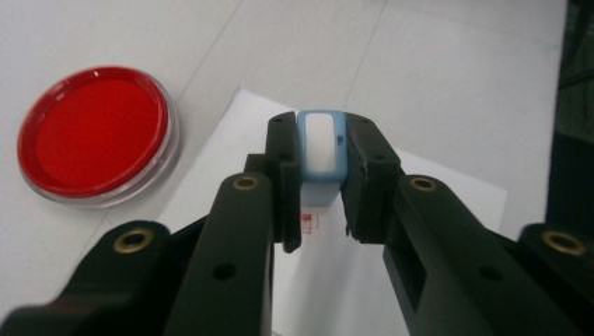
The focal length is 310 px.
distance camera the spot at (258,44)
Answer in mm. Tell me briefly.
I'd estimate 190 mm.
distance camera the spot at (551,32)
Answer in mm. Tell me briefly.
I'd estimate 186 mm.
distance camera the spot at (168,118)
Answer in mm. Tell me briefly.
I'd estimate 159 mm.
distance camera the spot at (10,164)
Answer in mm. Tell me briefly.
I'd estimate 165 mm.
